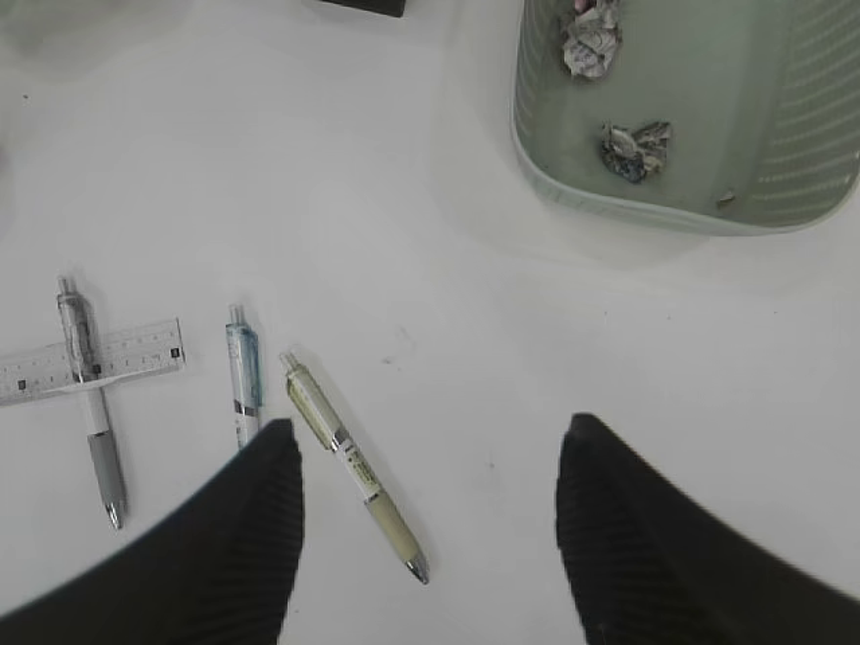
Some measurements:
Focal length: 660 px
Q1. fingers to the ruler how far
A) 12.4 inches
B) 22.5 inches
A1. A

